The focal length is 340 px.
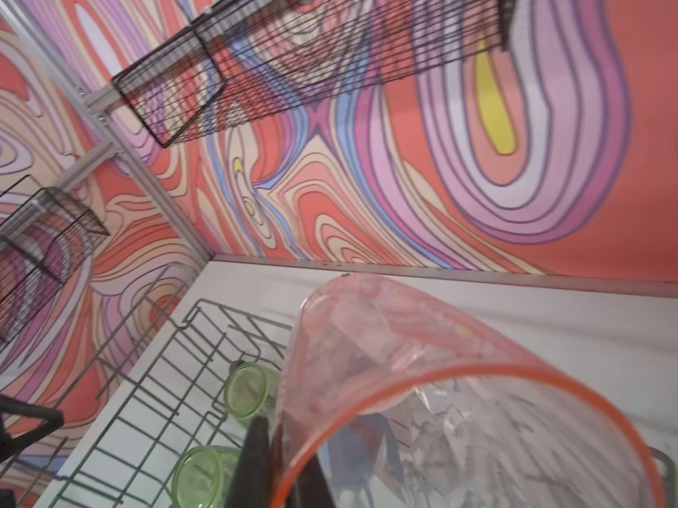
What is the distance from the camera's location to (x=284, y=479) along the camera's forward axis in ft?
0.230

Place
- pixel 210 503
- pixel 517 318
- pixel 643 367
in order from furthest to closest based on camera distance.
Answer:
pixel 517 318, pixel 643 367, pixel 210 503

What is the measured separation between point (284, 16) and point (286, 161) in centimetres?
22.1

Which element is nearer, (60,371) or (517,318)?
(517,318)

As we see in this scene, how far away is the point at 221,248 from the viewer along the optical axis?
2.997 feet

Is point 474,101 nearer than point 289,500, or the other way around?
point 289,500

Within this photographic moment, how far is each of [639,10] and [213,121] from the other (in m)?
0.549

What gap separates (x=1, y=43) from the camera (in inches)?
20.87

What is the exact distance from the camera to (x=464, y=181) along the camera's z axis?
19.60 inches

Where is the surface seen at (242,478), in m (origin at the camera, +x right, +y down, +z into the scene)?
(-0.020, 0.043, 0.069)

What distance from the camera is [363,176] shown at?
1.822 ft

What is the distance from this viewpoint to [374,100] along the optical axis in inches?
18.22

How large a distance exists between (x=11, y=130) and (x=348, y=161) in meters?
0.660

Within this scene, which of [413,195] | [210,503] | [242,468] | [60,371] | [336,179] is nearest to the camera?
[242,468]

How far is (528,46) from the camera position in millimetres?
371

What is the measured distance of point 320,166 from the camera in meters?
0.576

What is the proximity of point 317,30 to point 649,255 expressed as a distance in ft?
1.540

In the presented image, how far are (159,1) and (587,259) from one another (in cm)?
68.7

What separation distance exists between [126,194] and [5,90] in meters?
0.294

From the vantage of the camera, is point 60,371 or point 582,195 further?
point 60,371

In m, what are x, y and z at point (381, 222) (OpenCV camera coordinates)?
(0.066, -0.051, 0.609)

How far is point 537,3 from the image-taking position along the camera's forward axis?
13.59 inches

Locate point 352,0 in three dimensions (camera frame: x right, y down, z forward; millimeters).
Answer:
(13, -273, 389)
